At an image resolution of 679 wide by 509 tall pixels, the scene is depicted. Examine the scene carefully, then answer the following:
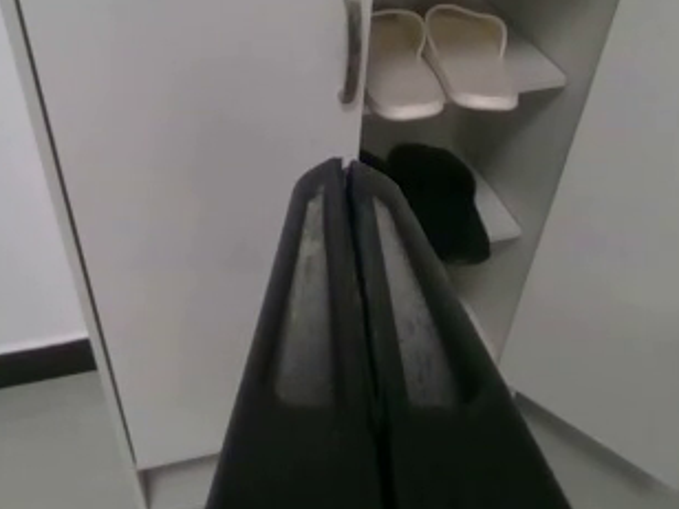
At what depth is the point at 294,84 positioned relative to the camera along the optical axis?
51.8cm

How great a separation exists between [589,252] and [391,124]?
0.983 feet

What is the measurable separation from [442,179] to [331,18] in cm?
39.8

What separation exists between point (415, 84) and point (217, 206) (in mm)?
211

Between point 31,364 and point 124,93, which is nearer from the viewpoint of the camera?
point 124,93

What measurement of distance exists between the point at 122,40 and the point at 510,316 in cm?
59.1

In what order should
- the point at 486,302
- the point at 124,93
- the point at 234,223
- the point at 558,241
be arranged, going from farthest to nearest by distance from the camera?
1. the point at 486,302
2. the point at 558,241
3. the point at 234,223
4. the point at 124,93

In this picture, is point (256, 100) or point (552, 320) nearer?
point (256, 100)

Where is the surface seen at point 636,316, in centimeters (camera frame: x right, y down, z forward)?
(29.0, 6.0, 74.1)

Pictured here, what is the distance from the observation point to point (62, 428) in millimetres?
978

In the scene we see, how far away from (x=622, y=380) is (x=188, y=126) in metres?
0.546

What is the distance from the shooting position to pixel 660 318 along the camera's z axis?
28.48 inches

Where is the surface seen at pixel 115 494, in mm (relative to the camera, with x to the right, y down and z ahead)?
(-290, 308, 928)

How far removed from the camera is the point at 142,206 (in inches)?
21.40

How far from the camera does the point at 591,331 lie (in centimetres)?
78.7

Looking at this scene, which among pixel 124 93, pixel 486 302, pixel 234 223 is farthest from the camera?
pixel 486 302

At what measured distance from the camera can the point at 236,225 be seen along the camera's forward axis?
593 mm

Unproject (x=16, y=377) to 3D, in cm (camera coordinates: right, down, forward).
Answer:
(-45.8, 17.4, 100.2)

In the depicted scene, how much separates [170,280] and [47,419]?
0.502m

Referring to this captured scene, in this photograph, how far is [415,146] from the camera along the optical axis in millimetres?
911

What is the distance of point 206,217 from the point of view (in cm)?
57.5

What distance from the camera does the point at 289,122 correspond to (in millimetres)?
540
